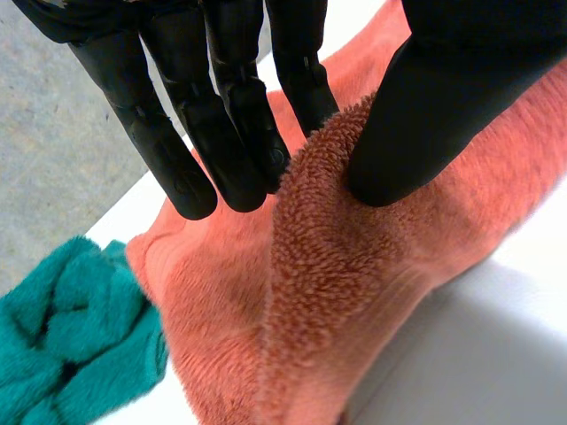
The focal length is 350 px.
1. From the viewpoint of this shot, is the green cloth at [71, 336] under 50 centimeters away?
yes
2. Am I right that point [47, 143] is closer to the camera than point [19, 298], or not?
no
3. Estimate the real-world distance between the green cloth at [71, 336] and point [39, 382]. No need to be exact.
3 centimeters
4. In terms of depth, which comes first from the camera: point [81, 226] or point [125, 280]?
point [125, 280]
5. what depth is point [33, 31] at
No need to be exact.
46 centimeters
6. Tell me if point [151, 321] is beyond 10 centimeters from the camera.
yes
